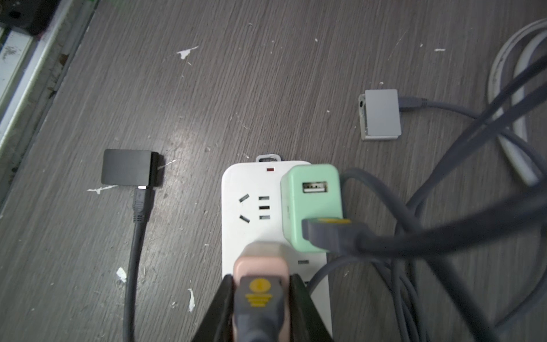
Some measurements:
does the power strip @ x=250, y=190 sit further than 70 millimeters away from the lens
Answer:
yes
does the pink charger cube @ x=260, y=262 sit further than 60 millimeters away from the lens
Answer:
yes
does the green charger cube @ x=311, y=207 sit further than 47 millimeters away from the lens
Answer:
yes
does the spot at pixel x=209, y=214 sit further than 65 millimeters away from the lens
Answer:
yes
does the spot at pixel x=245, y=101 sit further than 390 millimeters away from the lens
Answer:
no
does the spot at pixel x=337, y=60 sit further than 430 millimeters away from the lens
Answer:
no
